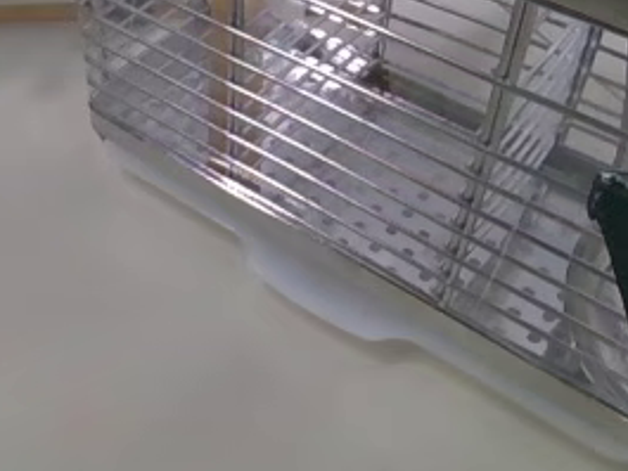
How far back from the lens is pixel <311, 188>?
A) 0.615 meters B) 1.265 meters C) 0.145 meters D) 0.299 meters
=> D)
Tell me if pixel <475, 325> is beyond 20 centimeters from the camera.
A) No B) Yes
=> B)
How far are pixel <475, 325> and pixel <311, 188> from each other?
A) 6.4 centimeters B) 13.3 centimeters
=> A)
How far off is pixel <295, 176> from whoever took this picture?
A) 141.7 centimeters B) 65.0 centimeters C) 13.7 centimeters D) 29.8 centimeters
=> D)
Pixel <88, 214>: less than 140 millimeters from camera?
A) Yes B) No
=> B)
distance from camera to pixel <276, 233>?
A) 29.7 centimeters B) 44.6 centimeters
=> A)
